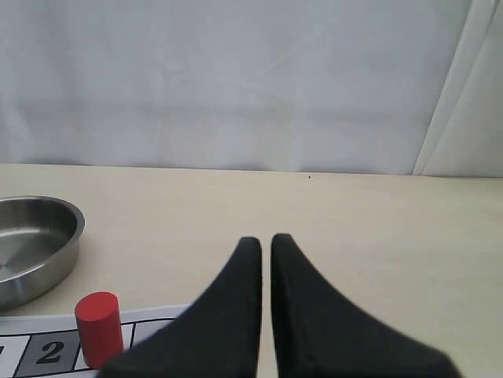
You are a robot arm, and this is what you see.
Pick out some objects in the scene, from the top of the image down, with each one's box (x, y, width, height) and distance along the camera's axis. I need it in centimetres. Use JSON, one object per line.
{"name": "metal bowl", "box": [0, 196, 85, 113], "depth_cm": 49.8}
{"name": "red cylinder", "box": [75, 291, 48, 78], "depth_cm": 31.3}
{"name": "numbered board", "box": [0, 305, 187, 73], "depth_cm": 35.0}

